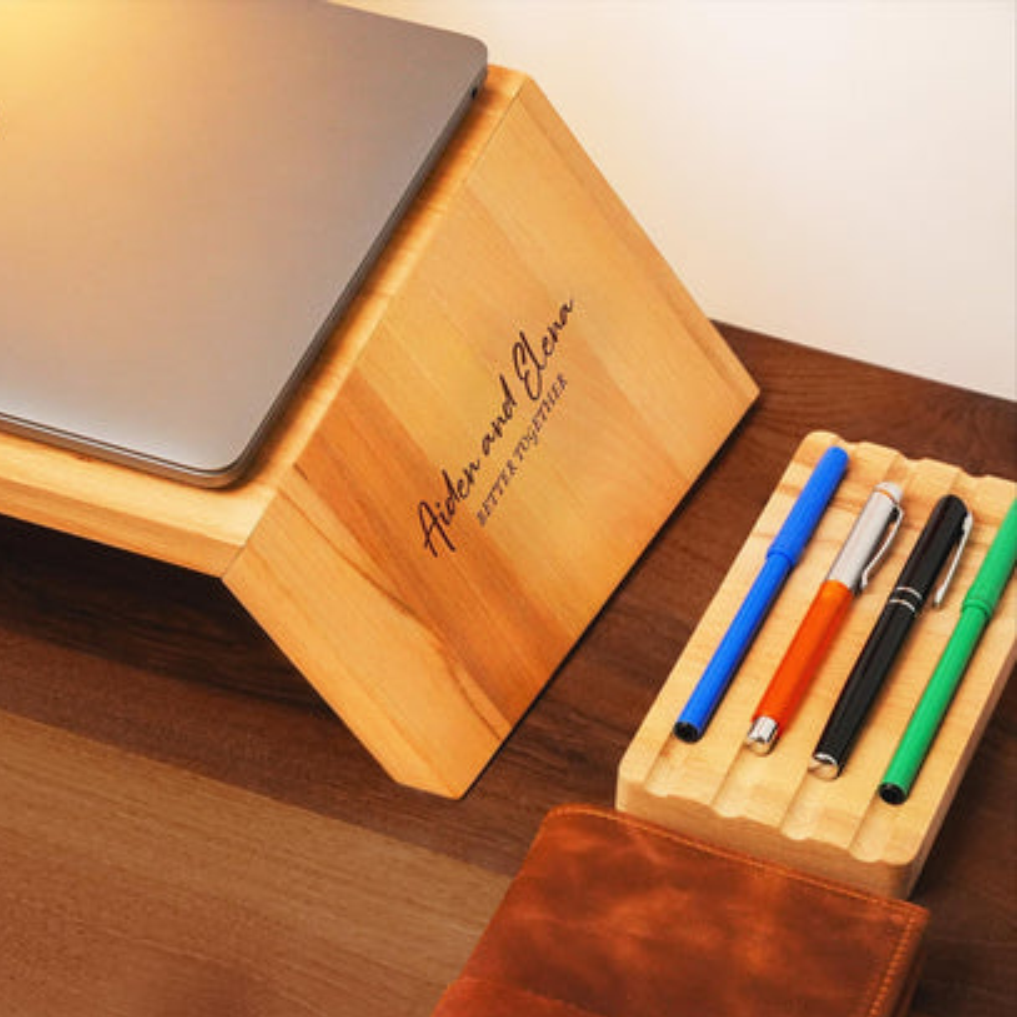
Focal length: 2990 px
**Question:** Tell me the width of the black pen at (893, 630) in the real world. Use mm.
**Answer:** Just about 13 mm.

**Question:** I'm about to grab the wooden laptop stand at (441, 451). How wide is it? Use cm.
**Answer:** Probably around 21.2 cm.

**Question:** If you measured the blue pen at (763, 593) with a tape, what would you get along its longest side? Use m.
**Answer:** I make the blue pen at (763, 593) about 0.134 m.

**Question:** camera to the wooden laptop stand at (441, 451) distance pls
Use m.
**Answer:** I'd say 1.166 m.

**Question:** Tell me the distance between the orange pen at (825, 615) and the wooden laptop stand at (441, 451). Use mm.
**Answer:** Roughly 166 mm in a straight line.

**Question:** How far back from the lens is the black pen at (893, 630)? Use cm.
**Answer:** The black pen at (893, 630) sits about 117.5 cm away.

